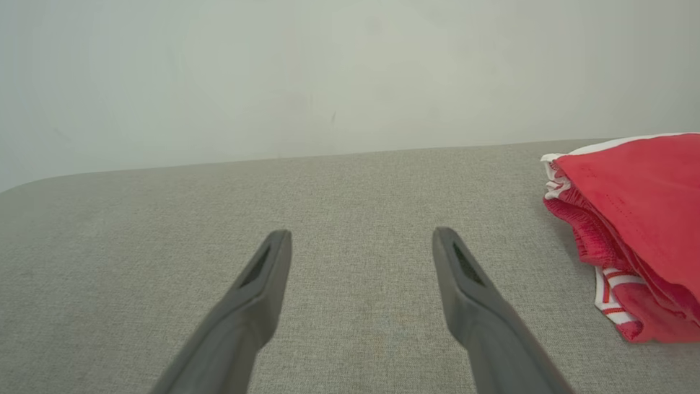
Q1. What's the spatial distance between the surface at [250, 45] and the surface at [273, 11]?
A) 5.3 inches
B) 2.7 inches
C) 10.1 inches
D) 1.4 inches
A1. B) 2.7 inches

Q2. distance from camera to the surface at [250, 45]?
A) 85.8 inches
B) 24.4 inches
C) 45.8 inches
D) 160.9 inches
A2. B) 24.4 inches

Q3. The surface at [142, 348] to the surface at [662, 206], how far?
A) 14.2 inches
B) 8.4 inches
C) 4.9 inches
A3. A) 14.2 inches

Q4. distance from camera to the surface at [273, 11]?
A) 11.8 inches
B) 6.0 inches
C) 45.5 inches
D) 23.2 inches
A4. D) 23.2 inches

